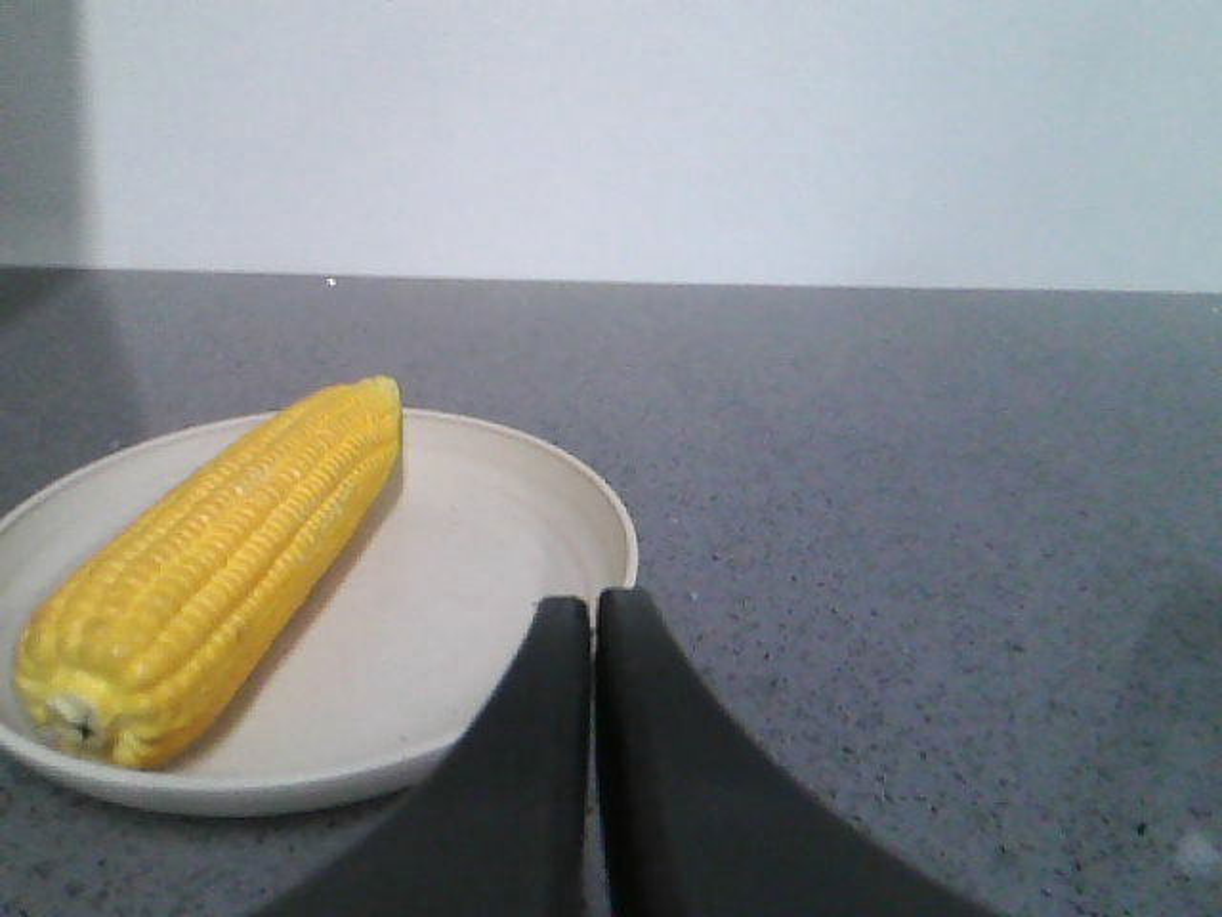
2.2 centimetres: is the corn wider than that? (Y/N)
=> Y
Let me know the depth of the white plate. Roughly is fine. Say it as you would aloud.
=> Twenty-seven centimetres
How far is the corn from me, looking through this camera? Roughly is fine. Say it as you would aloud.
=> Twenty-two centimetres
